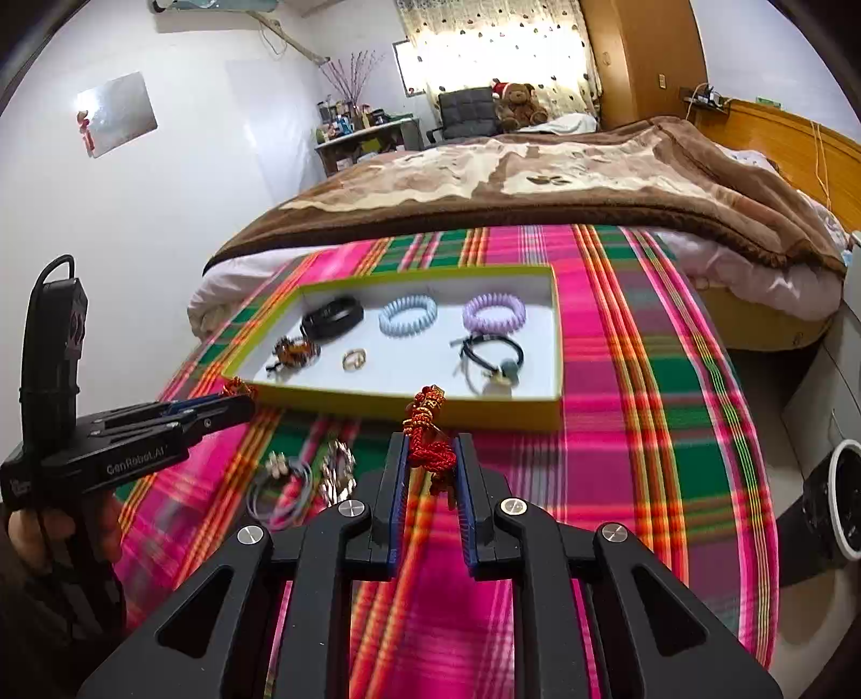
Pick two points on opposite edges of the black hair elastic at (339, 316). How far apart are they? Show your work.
Real size ≈ 6.4 cm
Edge pixels: (303, 335), (361, 305)
Size in pixels = √((361 - 303)² + (335 - 305)²) = 65 px
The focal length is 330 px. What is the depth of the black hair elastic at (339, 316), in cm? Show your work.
Depth = focal length · real size / size in pixels = 330 · 6.4 / 65 = 32.5 cm
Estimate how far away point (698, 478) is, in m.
0.14
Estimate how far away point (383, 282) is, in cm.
32.6
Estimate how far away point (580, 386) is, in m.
0.21
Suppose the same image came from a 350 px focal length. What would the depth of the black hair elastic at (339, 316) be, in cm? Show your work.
Depth = focal length · real size / size in pixels = 350 · 6.4 / 65 = 34.5 cm
